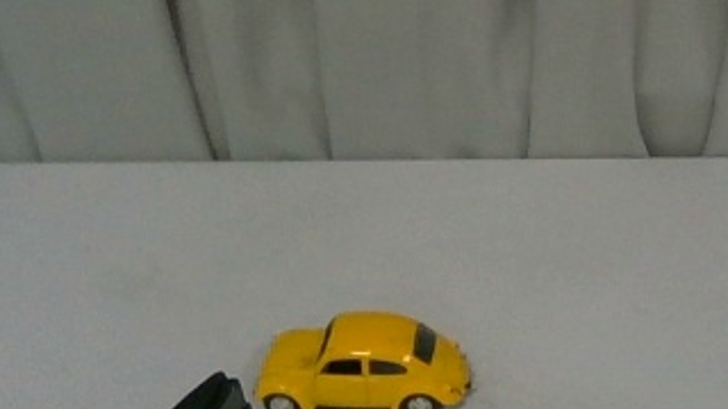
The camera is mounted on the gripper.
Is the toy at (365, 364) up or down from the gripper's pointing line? Down
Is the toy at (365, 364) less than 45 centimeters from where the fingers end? Yes
